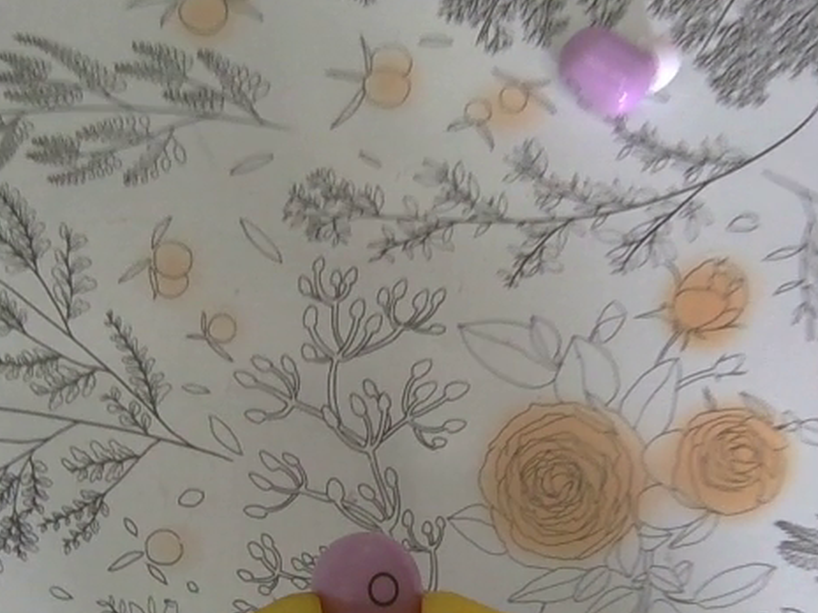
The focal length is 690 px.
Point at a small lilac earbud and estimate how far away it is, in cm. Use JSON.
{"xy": [610, 73], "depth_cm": 15.5}
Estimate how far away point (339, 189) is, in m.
0.17
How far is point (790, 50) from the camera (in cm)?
16.4
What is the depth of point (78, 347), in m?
0.17
